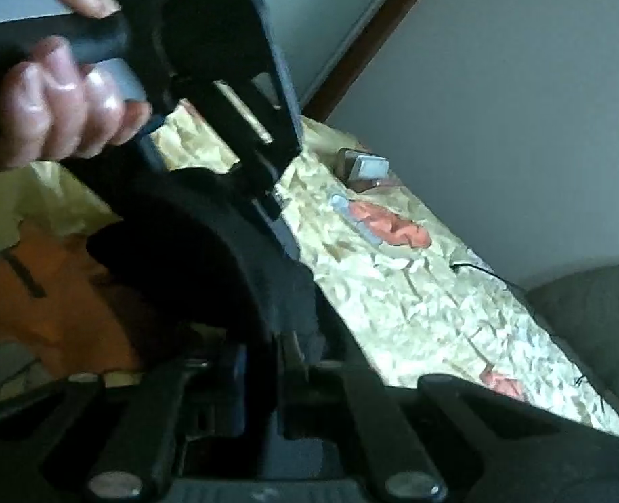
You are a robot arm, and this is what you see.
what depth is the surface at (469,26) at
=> Roughly 45.7 in
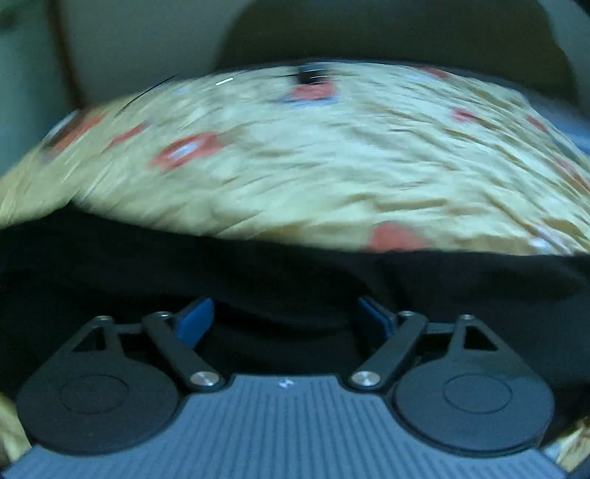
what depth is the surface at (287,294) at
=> Roughly 5.5 in
